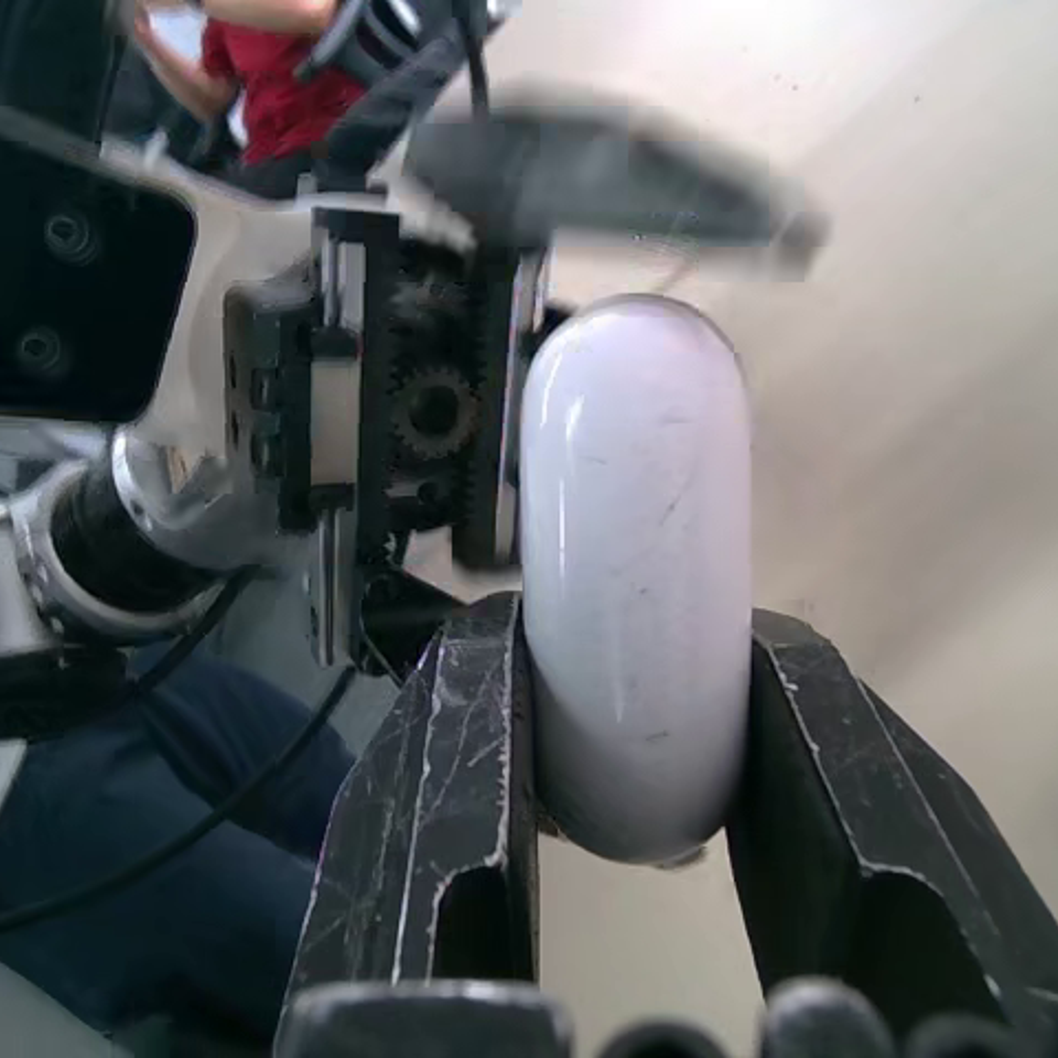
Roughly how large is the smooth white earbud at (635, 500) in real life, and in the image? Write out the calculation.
Real size ≈ 4.9 cm
Edge pixels: (635, 296), (635, 860)
Size in pixels = 860 - 296 = 564 px
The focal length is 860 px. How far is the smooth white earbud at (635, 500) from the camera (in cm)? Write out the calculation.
Distance from the camera = focal length × real size / size in pixels = 860 × 4.9 / 564 = 7.5 cm
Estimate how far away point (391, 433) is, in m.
0.138
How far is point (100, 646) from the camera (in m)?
0.283
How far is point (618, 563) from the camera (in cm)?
7.2
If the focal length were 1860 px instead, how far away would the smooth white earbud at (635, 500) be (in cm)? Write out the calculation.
Distance from the camera = focal length × real size / size in pixels = 1860 × 4.9 / 564 = 16.2 cm
